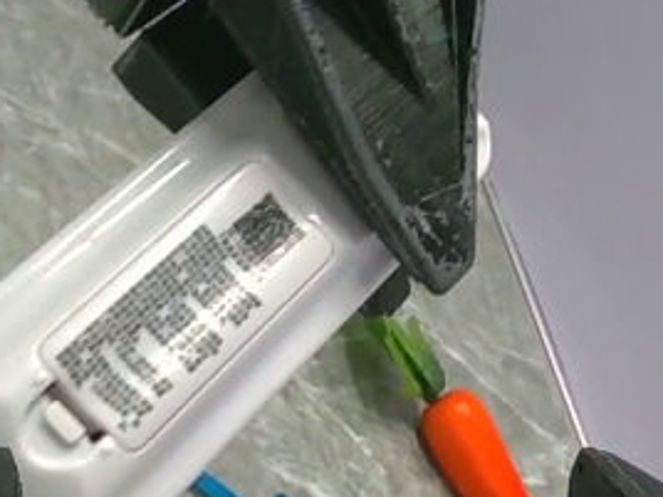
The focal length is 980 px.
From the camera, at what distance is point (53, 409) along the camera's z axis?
0.16 metres

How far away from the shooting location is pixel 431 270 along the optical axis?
0.624 feet

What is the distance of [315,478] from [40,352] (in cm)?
41.1

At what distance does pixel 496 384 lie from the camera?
0.73 meters

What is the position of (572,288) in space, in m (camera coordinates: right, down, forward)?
(0.204, 0.035, 0.828)

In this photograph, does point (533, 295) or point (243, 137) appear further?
point (533, 295)

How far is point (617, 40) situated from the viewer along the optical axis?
0.83 metres

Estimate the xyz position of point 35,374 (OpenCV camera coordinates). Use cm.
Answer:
(-4.8, 2.0, 15.6)

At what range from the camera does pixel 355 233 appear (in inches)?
7.50

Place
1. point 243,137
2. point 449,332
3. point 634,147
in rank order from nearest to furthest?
point 243,137, point 449,332, point 634,147

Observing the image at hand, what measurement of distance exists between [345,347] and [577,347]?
0.27 meters

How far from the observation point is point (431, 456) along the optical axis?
628 mm

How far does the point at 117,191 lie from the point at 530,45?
77.3 centimetres

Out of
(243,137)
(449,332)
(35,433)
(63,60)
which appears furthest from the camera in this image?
(449,332)

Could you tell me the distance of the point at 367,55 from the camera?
0.624ft

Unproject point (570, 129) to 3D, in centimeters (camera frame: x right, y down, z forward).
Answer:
(20.6, -10.1, 85.7)

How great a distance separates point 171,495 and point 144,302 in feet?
0.11

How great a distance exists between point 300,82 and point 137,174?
0.03m

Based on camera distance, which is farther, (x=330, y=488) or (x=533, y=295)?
(x=533, y=295)

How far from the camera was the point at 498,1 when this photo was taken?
93.3 cm

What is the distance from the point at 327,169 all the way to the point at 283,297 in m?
0.03

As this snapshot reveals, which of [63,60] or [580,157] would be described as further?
[580,157]

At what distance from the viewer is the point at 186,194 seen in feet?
0.58
